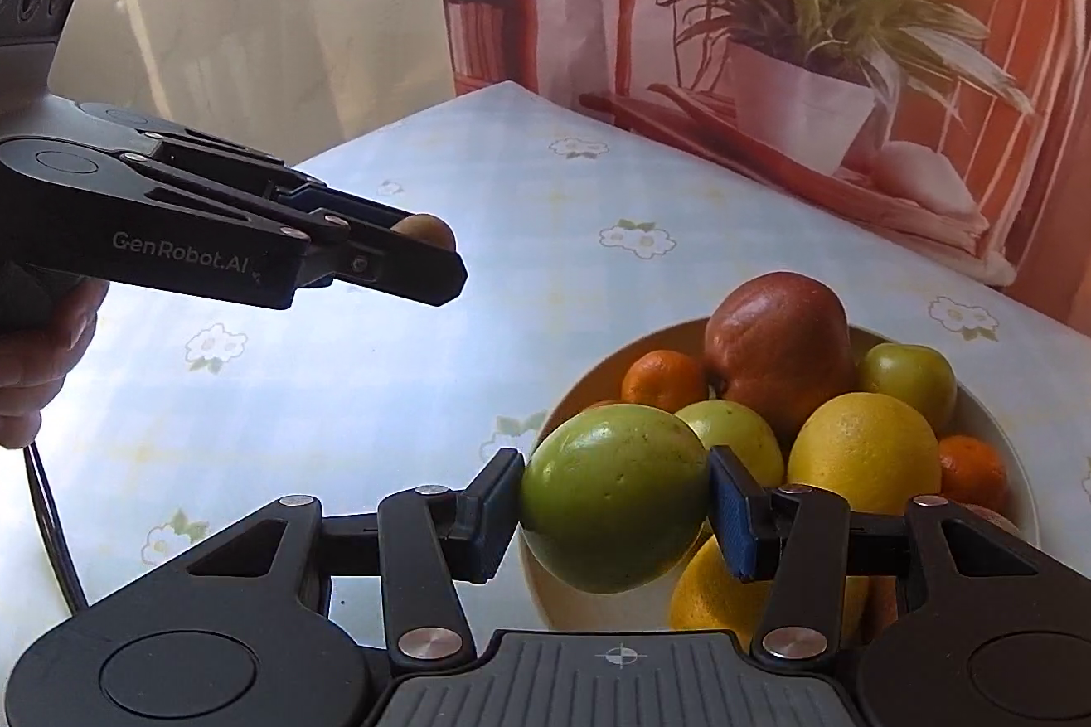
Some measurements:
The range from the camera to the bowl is 194 mm.
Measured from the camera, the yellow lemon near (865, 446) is 176 mm away.
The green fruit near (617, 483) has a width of 37 mm.
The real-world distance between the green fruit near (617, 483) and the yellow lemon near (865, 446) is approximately 99 mm.
